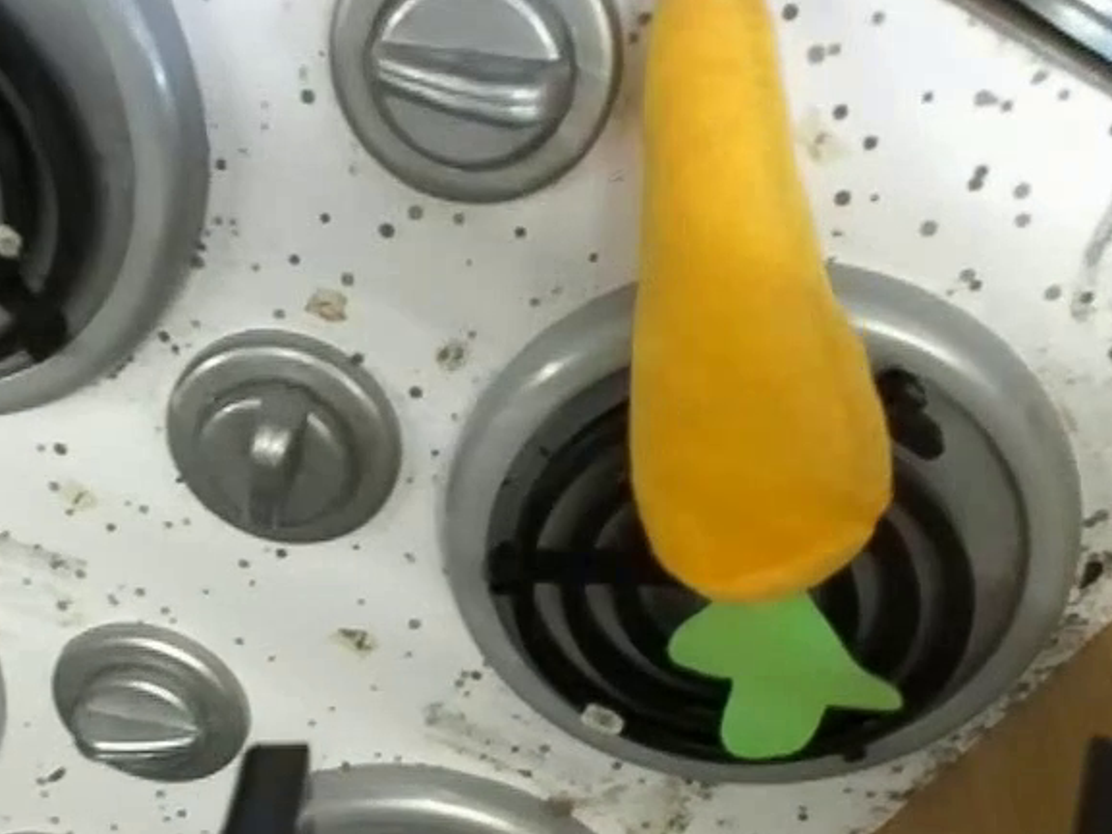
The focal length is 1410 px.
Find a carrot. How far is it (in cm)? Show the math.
Pixel: (751, 360)
Edges: (632, 353), (861, 339)
Apparent span = sqrt((861 - 632)^2 + (353 - 339)^2) = 229 px
Real span ≈ 3.9 cm
Depth = focal length * real span / apparent span = 1410 * 3.9 / 229 = 24.0 cm
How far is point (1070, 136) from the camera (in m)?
0.24
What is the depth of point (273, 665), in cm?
35.5
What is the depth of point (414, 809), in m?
0.37
